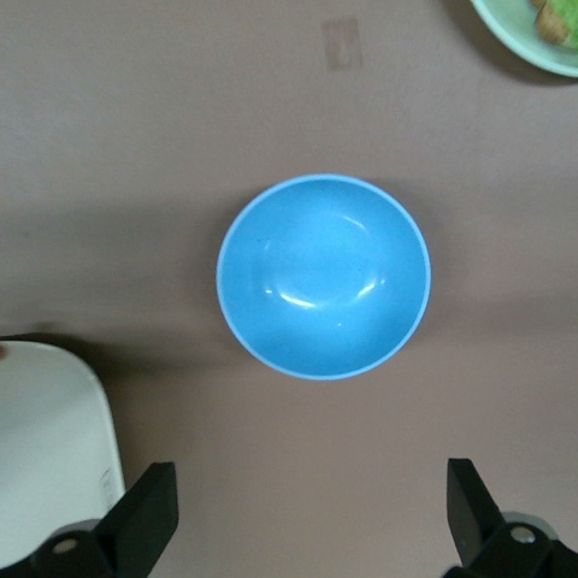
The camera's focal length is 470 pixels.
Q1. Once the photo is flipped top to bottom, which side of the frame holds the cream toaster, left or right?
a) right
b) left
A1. b

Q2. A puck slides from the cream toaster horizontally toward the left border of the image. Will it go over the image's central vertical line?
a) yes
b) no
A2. b

